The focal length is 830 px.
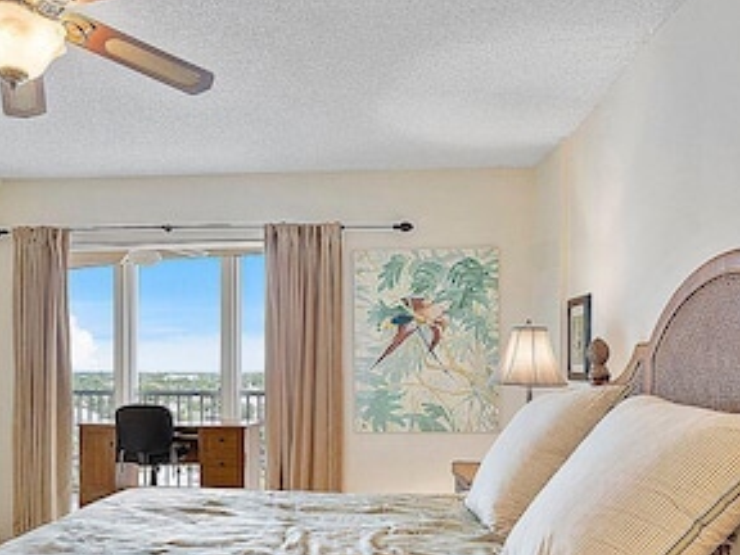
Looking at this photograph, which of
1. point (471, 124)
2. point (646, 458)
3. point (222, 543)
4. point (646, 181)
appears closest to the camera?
point (646, 458)

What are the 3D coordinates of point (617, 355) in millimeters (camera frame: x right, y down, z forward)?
(1066, 354, 3661)

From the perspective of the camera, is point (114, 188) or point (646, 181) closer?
point (646, 181)

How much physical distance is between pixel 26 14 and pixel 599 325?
2755 millimetres

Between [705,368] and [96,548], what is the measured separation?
170cm

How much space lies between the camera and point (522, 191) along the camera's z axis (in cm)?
546

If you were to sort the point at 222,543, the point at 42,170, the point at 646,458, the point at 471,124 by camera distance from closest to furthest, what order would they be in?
the point at 646,458 < the point at 222,543 < the point at 471,124 < the point at 42,170

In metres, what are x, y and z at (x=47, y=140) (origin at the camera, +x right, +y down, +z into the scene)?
(-1.78, -0.74, 4.54)

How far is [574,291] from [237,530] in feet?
8.94

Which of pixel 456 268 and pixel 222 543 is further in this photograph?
pixel 456 268

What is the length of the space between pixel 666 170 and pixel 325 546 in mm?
1822

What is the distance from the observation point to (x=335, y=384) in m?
5.30

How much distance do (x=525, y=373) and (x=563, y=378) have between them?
1.54ft

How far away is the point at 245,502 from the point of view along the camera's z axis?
108 inches

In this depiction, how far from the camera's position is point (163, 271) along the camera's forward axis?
570cm

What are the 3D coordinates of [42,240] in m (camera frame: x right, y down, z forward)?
(-2.18, -0.24, 5.40)

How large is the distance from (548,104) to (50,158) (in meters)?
2.87

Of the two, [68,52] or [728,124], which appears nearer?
[728,124]

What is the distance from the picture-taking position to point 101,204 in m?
5.51

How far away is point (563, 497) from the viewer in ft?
5.62

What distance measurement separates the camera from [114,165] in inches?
202

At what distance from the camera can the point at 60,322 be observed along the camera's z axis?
5.35 metres

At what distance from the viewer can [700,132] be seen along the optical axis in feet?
9.03
